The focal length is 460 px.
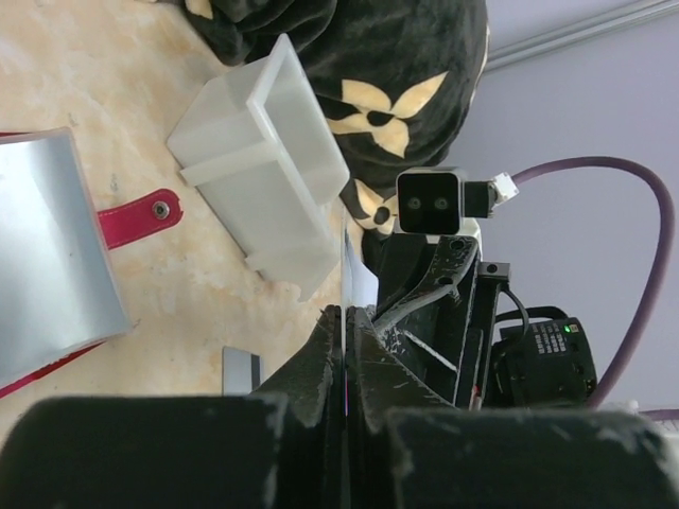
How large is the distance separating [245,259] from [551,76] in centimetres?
71.5

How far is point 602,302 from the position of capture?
0.739 m

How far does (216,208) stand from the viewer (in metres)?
0.348

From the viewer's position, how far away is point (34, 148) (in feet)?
0.611

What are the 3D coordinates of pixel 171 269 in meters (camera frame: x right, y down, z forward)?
(-0.107, 0.010, 0.293)

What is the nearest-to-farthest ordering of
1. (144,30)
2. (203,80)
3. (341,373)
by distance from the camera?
1. (341,373)
2. (144,30)
3. (203,80)

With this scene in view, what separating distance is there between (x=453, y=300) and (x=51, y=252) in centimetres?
18.9

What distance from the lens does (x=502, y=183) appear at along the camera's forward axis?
302mm

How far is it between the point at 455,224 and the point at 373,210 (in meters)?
0.421

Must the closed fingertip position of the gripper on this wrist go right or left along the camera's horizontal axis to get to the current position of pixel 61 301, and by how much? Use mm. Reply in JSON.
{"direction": "left", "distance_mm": 120}

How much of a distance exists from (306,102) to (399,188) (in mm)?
139

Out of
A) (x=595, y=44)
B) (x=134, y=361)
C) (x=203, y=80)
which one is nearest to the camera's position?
(x=134, y=361)

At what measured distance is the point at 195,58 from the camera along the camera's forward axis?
378 millimetres

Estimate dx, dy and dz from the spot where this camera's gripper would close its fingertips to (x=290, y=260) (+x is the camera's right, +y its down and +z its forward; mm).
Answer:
(-42, -15, 226)

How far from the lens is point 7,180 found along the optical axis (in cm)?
18.2

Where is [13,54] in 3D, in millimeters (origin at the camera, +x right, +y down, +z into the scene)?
(-157, -96, 220)

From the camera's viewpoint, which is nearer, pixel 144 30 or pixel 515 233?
pixel 144 30

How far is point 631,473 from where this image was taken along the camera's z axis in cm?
3.1

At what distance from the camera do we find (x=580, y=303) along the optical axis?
751mm

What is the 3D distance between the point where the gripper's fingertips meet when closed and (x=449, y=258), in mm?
119

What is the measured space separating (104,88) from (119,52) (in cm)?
3.6

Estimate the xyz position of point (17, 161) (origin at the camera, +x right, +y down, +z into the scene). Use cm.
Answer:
(-12.9, -3.7, 18.3)

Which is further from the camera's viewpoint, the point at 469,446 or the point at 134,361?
the point at 134,361

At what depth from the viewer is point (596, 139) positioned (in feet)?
2.545

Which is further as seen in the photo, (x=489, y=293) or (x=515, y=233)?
(x=515, y=233)

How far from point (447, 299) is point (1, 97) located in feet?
0.774

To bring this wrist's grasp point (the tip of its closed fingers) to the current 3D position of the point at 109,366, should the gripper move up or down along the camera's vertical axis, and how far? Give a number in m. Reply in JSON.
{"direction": "down", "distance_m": 0.037}
